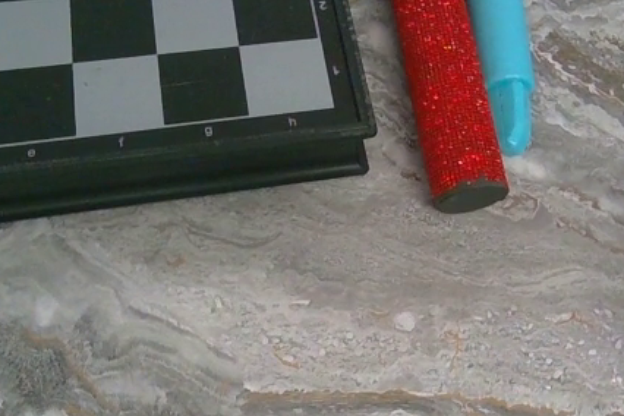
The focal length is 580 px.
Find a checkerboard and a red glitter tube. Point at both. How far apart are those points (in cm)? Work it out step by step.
Checkerboard: pixel (43, 44), depth ≈ 27.6 cm
Red glitter tube: pixel (459, 142), depth ≈ 28.8 cm
Offset across the image ≈ 20.9 cm
Depth offset = 28.8 - 27.6 = 1.2 cm
Total distance = sqrt(offset across the image^2 + depth offset^2) = sqrt(20.9^2 + 1.2^2) = 20.9 cm
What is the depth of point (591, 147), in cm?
33.5
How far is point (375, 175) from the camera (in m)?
0.32
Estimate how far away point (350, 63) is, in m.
0.29
